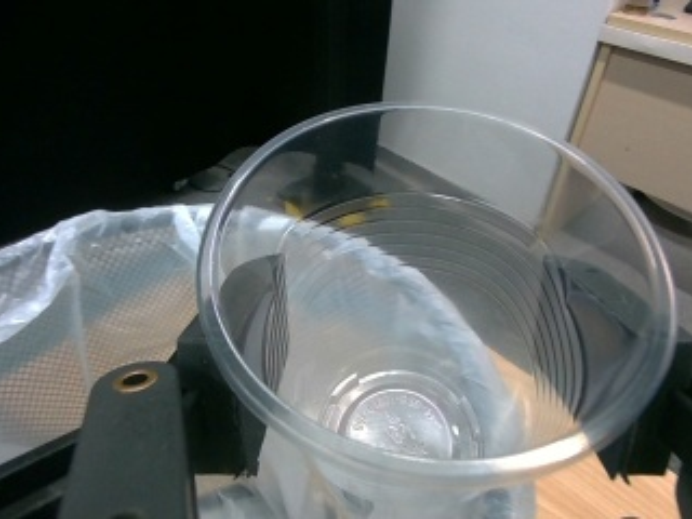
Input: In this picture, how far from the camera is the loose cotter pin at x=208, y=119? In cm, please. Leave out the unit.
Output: Not in the image
